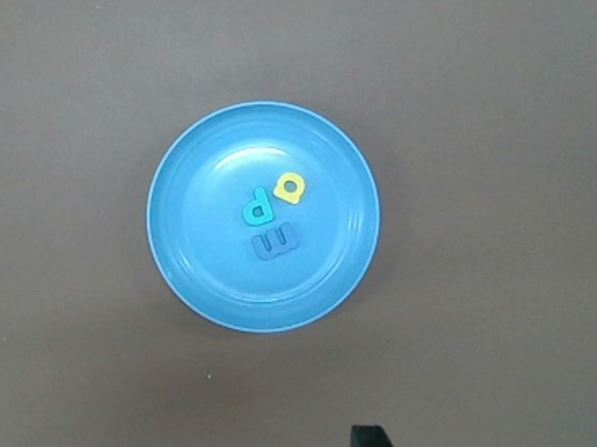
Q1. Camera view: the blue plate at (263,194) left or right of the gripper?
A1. right

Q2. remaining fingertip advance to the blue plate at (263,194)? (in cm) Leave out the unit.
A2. 39.0

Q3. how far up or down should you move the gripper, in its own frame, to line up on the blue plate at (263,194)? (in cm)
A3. up: 3.4

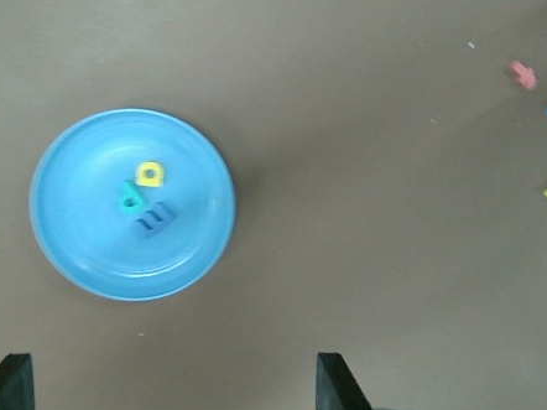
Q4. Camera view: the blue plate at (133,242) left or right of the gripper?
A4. left

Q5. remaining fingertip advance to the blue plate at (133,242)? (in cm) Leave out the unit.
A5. 33.3

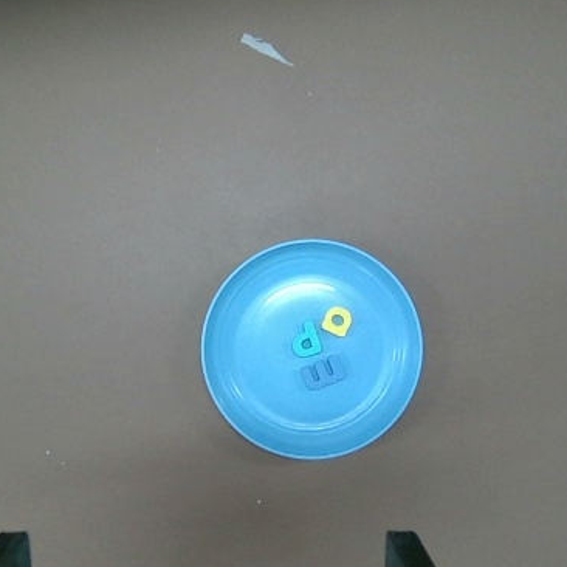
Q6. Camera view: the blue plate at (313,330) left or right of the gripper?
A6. right

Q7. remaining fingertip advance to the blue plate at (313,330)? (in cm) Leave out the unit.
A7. 38.8

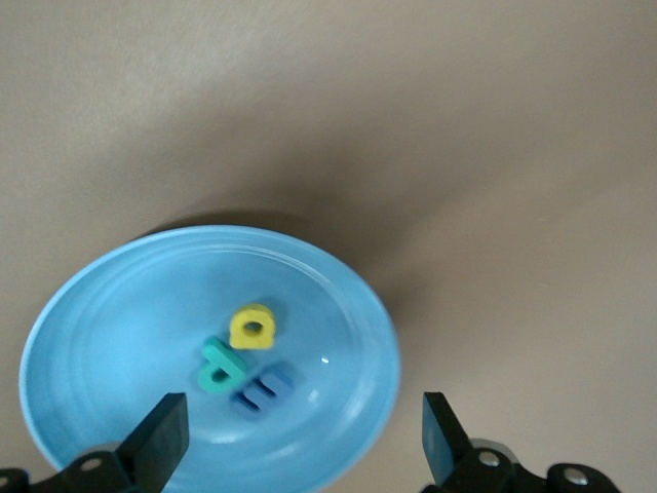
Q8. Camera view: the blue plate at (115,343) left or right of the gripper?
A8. left

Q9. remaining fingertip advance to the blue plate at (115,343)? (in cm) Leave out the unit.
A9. 5.0

